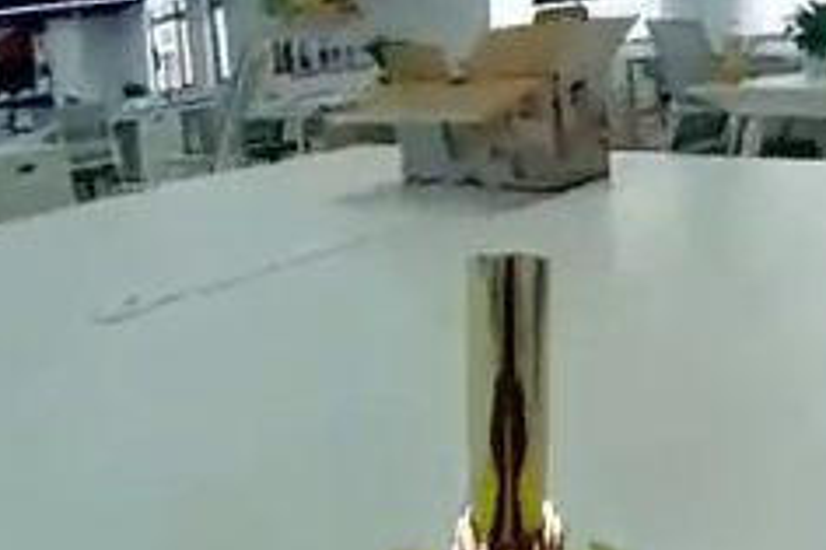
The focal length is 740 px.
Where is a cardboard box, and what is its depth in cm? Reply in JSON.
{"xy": [512, 113], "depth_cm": 75.6}
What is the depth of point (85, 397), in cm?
34.2
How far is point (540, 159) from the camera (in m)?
0.761
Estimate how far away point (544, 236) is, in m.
0.597
